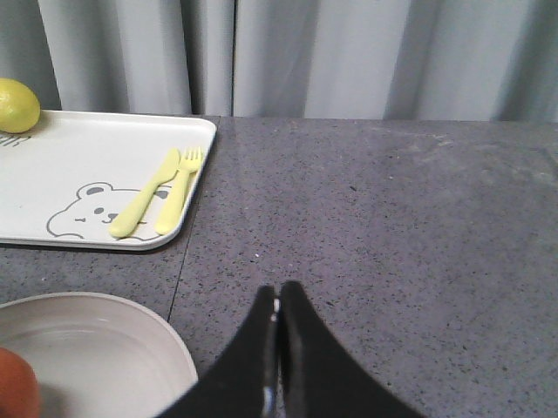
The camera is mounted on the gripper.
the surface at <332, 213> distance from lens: 17 in
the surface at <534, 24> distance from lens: 23 in
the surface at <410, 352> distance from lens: 12 in
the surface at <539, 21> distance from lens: 24 in
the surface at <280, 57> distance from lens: 24 in
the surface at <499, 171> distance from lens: 21 in
